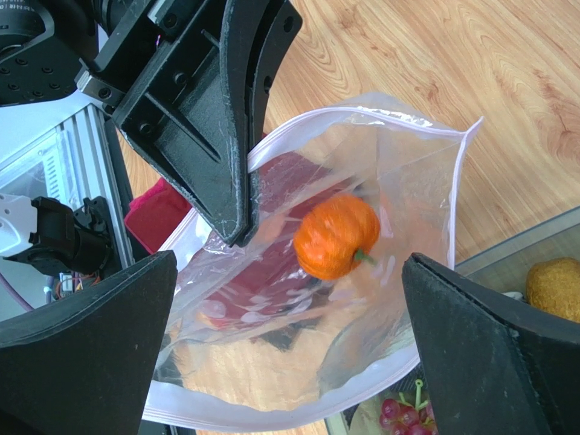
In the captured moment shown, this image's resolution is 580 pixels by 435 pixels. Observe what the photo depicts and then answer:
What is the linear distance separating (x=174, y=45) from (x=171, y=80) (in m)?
0.016

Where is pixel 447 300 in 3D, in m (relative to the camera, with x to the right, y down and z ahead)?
(0.043, 0.023, 0.106)

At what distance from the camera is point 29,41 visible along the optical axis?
22.4 centimetres

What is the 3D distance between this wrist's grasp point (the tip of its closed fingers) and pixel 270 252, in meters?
0.038

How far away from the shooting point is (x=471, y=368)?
0.303 ft

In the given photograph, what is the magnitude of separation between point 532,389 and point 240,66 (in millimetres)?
159

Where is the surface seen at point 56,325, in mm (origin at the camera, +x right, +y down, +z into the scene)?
(-48, 22, 80)

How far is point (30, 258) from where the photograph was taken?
48.7cm

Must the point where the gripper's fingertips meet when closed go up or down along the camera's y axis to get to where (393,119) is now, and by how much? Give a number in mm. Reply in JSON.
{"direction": "up", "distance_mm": 56}

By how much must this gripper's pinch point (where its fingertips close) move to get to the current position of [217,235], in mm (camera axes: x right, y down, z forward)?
(-31, -9, 23)

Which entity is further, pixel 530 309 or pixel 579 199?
pixel 579 199

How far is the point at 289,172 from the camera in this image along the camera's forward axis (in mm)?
171

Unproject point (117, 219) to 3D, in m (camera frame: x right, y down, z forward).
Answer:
(-0.281, 0.002, 0.630)

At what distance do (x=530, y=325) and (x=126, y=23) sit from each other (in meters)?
0.193

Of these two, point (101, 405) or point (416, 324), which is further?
point (416, 324)

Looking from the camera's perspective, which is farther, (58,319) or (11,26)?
(11,26)

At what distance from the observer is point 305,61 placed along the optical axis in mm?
594

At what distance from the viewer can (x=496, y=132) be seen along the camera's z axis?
1.523 ft

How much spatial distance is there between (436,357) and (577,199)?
1.324ft

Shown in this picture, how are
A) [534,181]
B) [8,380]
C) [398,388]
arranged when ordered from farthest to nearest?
[534,181] → [398,388] → [8,380]

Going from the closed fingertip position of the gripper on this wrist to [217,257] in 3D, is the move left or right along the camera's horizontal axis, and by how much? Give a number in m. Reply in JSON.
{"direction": "left", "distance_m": 0.032}

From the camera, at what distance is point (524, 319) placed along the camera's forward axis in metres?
0.082

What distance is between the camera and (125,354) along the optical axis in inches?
4.15

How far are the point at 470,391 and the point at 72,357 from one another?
0.091 meters

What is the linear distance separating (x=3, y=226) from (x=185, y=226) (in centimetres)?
38.0

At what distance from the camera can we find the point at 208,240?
0.581ft

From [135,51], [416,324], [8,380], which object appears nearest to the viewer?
[8,380]
